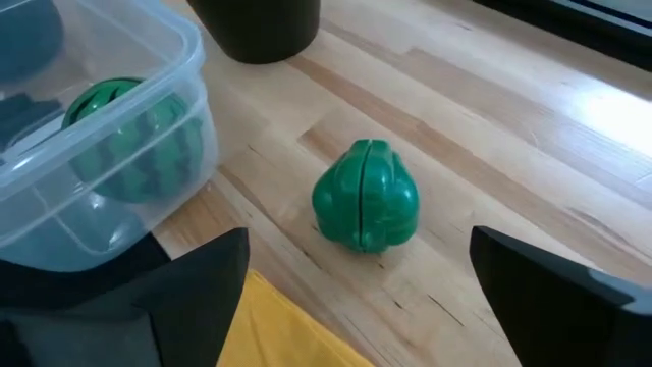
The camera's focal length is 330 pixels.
**Question:** To line the hand up with the dark green striped ball, how far left or right, and how far up or down? No need to be exact.
**Answer:** 4 inches left / 1 inch up.

**Question:** How far must I push the gripper forward so the fingertips line up with the dark green striped ball? No need to be exact.
**Answer:** 1 inch.

**Question:** How far is the green toy vegetable from the end of the gripper fingers? No need to be exact.
**Answer:** 1 inch.

